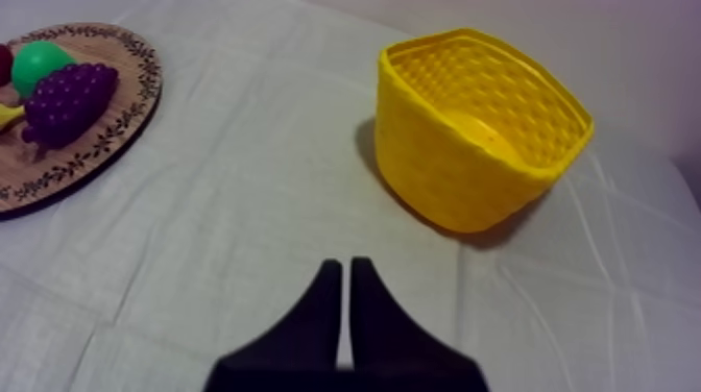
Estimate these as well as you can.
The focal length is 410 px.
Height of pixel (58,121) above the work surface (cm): 3
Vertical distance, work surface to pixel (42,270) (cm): 0
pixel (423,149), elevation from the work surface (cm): 7
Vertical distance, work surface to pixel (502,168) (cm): 10
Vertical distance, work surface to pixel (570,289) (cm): 0
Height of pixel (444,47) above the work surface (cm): 8
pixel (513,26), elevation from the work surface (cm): 8
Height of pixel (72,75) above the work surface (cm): 5
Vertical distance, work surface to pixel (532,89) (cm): 8
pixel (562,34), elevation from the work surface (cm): 10
